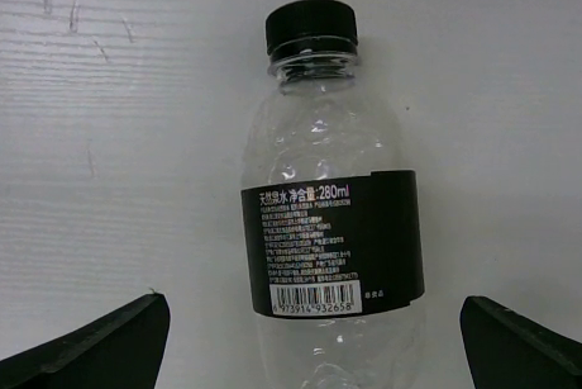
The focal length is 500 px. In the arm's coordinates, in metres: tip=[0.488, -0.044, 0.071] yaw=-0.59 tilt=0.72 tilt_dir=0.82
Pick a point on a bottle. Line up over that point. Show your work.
Bottle: at (329, 195)
Spot straight below the gripper: (311, 302)
Offset right in the picture ≈ 0.006 m
Offset up in the picture ≈ 0.032 m
Picture right, in the arm's axes = (cos(yaw), sin(yaw)) = (cos(-0.59), sin(-0.59)) = (0.831, -0.556)
Picture up, in the arm's axes = (-sin(yaw), cos(yaw)) = (0.556, 0.831)
Move = offset right · picture right + offset up · picture up = 0.006 · (0.831, -0.556) + 0.032 · (0.556, 0.831) = (0.023, 0.023) m
New position = tip + move = (0.488, -0.044) + (0.023, 0.023) = (0.511, -0.021) m
Distance to move = √(0.023² + 0.023²) = 0.033 m
Lined up to begin with (within 0.02 m)? 0.033 ≥ 0.02, so no
